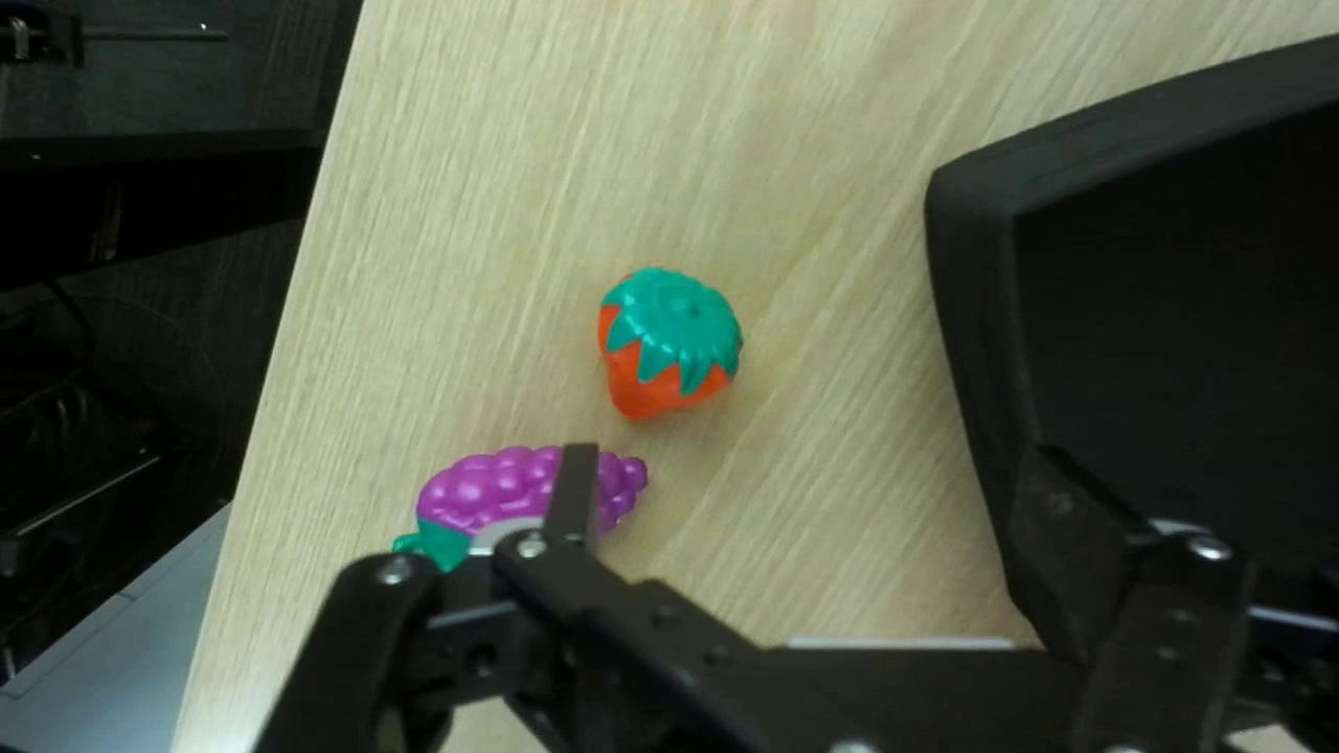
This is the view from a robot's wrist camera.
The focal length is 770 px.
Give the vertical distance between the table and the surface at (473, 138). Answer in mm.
~0 millimeters
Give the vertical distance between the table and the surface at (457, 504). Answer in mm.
~37 millimeters
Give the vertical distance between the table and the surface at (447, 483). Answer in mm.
~32 millimeters
